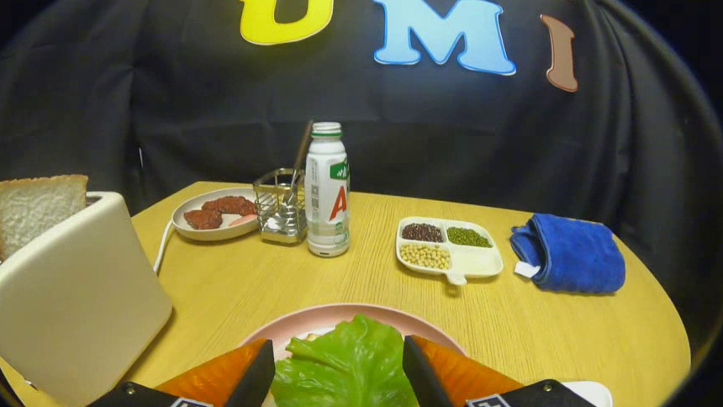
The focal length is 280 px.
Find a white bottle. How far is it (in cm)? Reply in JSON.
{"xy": [328, 159], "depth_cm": 30.6}
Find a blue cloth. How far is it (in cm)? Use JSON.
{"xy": [567, 245], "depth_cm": 29.2}
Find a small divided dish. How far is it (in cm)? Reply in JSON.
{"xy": [473, 260], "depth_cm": 34.9}
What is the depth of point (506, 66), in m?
0.480
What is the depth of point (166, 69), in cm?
62.7
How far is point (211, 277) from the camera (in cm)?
33.3
